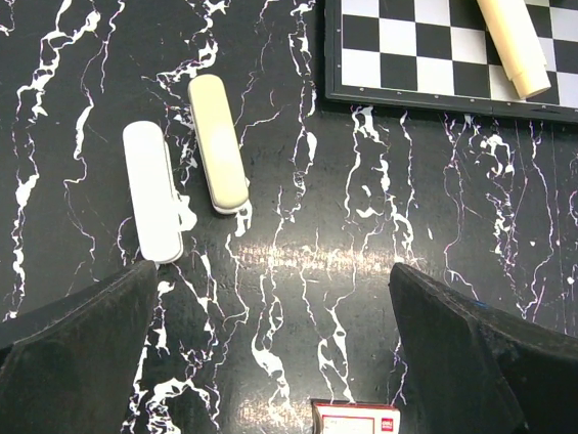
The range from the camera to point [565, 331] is 366 mm.
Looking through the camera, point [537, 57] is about 360 mm away.
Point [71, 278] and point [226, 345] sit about 134 mm from each other.
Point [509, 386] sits 75 mm from the camera.
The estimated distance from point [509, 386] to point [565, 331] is 366 mm.
